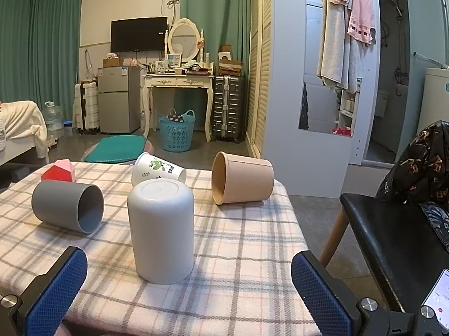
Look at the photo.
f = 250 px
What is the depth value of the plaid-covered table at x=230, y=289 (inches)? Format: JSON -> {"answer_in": 9.7}
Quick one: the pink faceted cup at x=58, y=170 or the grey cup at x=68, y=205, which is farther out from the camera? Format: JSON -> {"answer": "pink faceted cup"}
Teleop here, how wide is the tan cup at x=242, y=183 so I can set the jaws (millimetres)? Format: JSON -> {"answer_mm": 75}
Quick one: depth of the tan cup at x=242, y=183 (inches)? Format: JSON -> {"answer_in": 14.8}
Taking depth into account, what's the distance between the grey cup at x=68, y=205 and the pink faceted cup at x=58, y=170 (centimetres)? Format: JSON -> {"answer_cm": 13.5}
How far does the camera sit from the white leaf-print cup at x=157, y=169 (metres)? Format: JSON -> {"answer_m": 0.415}
